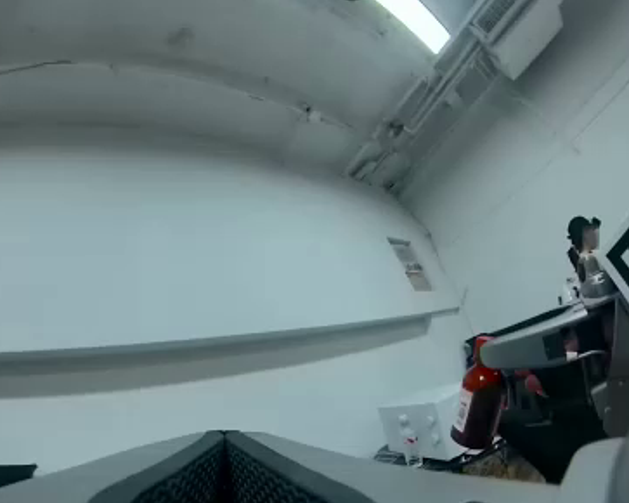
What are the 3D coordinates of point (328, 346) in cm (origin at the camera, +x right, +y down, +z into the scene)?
(10.4, 57.1, 157.4)

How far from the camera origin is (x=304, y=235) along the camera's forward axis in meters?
1.838

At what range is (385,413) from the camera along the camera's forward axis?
1.228 m

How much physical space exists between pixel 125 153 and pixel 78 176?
1.259 feet

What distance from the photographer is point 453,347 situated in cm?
253.4

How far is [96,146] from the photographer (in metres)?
1.282

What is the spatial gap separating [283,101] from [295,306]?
63.37 inches

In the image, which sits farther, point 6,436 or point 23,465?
point 6,436

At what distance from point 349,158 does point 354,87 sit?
2.383ft

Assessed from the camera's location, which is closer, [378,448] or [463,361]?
[378,448]

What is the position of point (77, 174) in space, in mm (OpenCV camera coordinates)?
(-1275, -513, 1072)

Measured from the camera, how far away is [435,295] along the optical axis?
2.548 meters

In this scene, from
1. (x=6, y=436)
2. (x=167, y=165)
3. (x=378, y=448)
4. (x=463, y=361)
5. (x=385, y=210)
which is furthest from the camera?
(x=385, y=210)

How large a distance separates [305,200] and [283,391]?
4.820 feet

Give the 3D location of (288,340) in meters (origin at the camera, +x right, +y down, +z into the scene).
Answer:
(-0.130, 0.499, 1.422)

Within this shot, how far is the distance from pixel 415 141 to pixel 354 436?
3.007m

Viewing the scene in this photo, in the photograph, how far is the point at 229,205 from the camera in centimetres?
159.5

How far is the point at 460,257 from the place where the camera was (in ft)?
9.937

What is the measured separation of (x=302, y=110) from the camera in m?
2.093

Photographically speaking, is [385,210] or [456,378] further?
[385,210]

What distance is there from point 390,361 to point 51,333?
2020 mm

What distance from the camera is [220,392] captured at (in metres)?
1.013

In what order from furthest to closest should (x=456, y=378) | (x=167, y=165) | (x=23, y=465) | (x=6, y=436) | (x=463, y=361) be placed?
1. (x=463, y=361)
2. (x=456, y=378)
3. (x=167, y=165)
4. (x=6, y=436)
5. (x=23, y=465)
